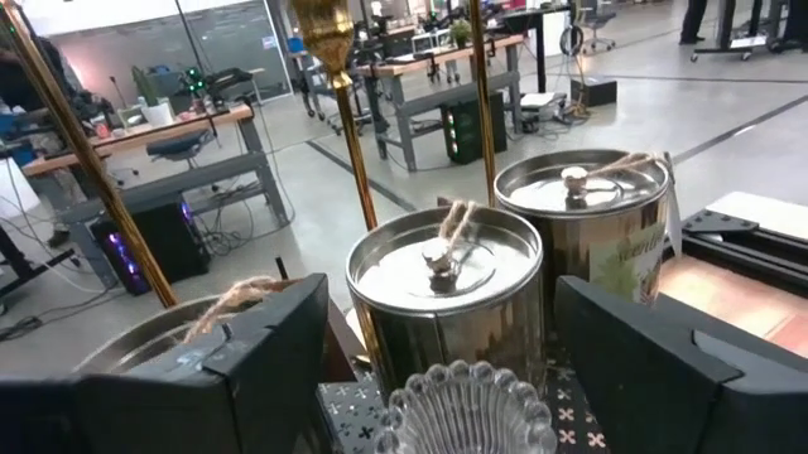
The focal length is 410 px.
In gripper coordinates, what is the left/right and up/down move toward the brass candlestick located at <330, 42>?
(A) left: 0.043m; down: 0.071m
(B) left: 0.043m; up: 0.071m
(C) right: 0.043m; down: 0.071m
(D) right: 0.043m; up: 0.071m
B

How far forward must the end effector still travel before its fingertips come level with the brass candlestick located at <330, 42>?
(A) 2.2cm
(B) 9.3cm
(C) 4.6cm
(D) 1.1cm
B

